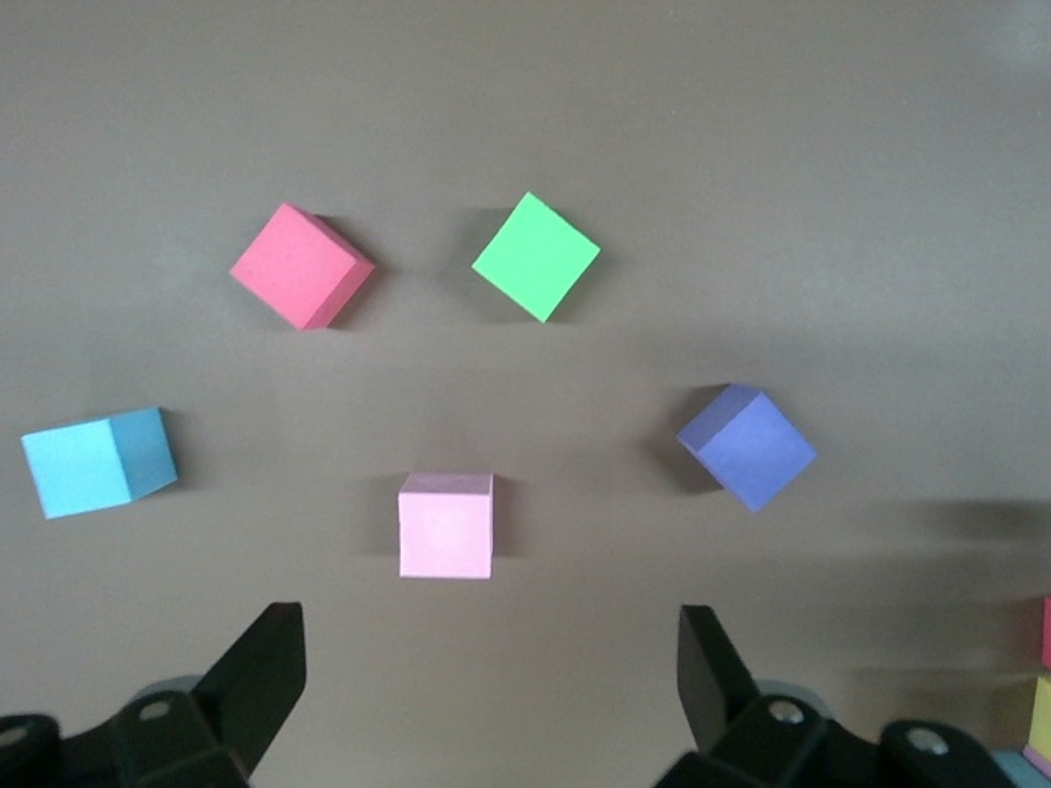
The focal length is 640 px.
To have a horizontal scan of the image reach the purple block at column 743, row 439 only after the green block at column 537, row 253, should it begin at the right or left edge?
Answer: left
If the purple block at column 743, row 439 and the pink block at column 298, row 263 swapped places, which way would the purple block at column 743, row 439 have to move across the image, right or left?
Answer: left
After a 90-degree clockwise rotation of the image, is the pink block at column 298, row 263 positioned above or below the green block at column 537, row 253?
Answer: above
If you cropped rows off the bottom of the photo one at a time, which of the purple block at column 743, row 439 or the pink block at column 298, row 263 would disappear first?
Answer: the purple block
